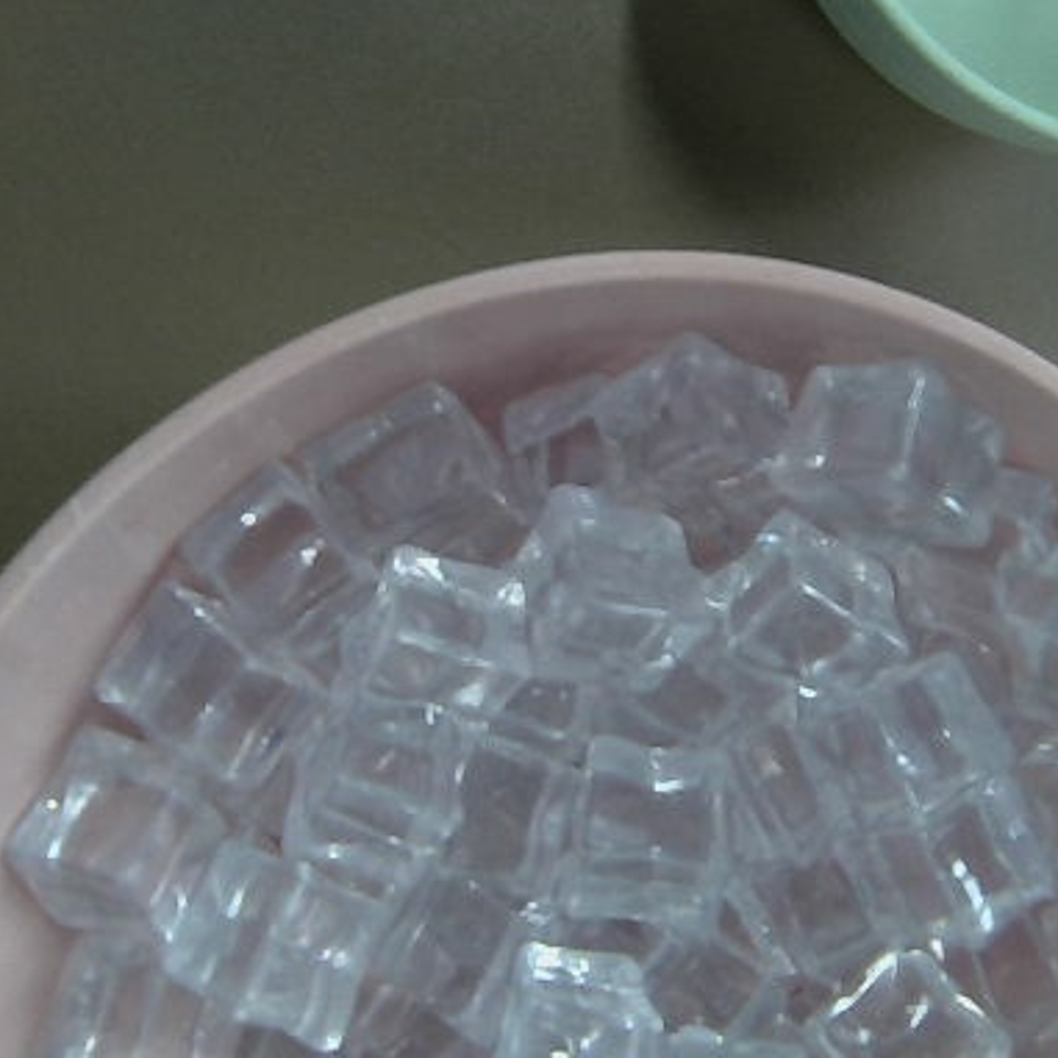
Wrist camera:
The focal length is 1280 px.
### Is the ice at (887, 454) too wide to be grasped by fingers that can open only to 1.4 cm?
yes

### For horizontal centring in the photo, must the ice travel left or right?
left

